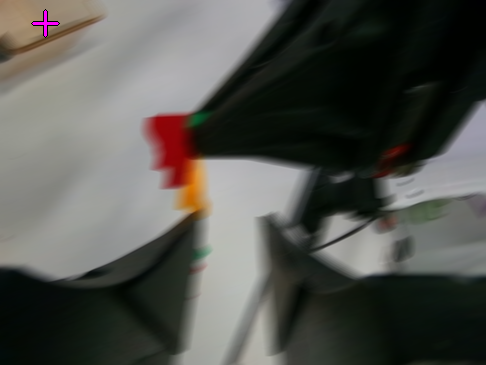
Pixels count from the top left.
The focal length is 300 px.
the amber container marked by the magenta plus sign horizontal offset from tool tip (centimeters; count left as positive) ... 17
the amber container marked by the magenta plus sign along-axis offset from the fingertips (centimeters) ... 20
